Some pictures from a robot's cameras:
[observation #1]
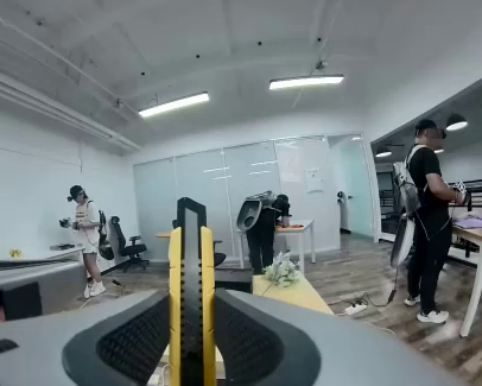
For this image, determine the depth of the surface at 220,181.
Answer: 12.3 feet
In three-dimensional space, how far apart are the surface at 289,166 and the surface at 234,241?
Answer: 6.2 feet
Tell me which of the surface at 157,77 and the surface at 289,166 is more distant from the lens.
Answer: The surface at 289,166
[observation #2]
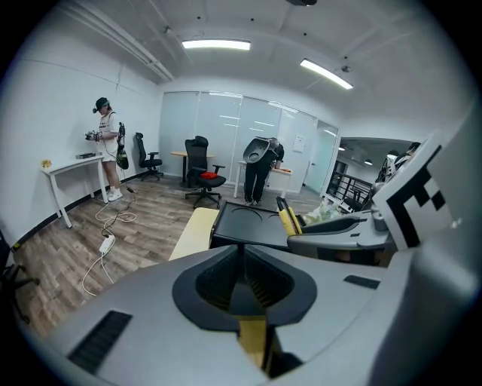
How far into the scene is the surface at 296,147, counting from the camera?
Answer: 9.6 feet
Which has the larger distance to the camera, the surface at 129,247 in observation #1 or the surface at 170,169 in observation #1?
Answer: The surface at 170,169 in observation #1
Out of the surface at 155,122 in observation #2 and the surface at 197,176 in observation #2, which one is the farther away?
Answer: The surface at 155,122 in observation #2
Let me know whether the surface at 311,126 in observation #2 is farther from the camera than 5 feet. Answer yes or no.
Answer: Yes
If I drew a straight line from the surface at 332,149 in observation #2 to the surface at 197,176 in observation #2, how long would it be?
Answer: 13.2 feet
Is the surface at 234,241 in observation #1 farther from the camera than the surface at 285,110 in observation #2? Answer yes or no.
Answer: Yes
